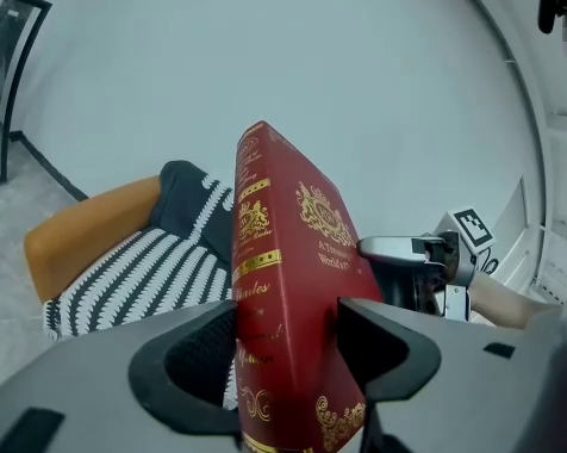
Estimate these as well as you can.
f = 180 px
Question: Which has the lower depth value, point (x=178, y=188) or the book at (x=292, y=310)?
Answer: The book at (x=292, y=310) is nearer the lens.

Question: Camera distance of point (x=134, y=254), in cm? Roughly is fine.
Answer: Close to 51 centimetres.

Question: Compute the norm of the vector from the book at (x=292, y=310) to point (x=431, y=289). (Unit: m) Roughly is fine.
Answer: ~0.20 metres

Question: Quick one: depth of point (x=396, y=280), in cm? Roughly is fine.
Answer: I'd estimate 21 centimetres.

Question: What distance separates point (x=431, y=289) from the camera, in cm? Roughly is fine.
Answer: About 18 centimetres.

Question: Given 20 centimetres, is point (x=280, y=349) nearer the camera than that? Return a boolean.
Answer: True

